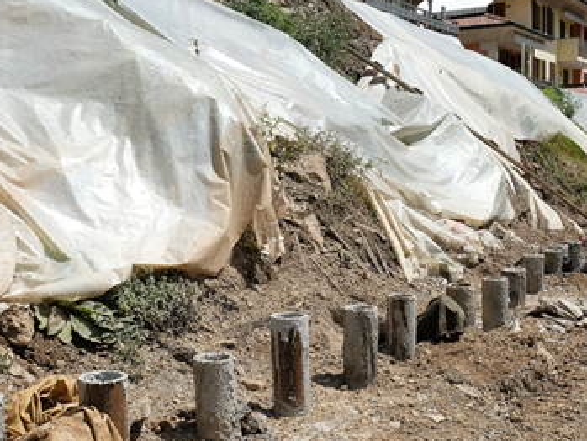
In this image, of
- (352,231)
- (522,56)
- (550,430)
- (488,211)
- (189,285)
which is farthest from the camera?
(522,56)

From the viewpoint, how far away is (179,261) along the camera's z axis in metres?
5.32

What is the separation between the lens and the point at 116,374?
11.5ft

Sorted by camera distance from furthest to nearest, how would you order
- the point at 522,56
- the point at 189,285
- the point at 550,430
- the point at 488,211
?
the point at 522,56, the point at 488,211, the point at 189,285, the point at 550,430

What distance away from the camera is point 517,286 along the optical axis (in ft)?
21.8

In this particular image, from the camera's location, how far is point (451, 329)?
5.62m

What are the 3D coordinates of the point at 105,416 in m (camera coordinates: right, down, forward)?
(-0.84, 0.88, 3.34)

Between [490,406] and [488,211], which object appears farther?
[488,211]

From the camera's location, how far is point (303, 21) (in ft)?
38.5

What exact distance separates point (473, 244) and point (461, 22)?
21.5 meters

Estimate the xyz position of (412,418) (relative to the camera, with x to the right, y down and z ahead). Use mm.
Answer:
(709, 1175, 4312)

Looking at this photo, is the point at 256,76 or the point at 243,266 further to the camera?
the point at 256,76

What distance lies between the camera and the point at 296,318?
13.7 ft

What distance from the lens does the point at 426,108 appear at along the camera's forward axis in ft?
32.6

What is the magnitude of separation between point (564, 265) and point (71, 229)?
223 inches

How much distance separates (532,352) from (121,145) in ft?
11.2

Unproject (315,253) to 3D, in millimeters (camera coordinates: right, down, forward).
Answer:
(202, 300, 6729)

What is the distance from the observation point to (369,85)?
35.8ft

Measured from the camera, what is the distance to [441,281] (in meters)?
7.35

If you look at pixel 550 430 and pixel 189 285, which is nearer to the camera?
pixel 550 430

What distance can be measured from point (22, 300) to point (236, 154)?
209cm

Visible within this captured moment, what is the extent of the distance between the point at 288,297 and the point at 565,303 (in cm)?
253

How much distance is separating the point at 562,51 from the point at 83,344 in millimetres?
32628
